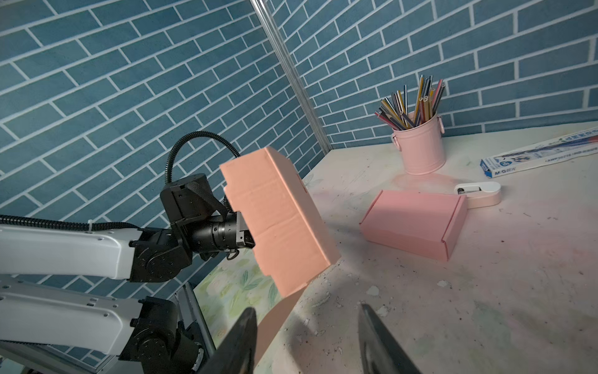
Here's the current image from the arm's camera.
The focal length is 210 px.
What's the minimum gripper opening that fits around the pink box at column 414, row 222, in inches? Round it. 4 in.
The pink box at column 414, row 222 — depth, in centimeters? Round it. 36 cm.
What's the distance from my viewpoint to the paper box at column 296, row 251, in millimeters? 132 mm.
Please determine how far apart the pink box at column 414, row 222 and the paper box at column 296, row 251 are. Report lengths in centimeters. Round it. 30 cm.
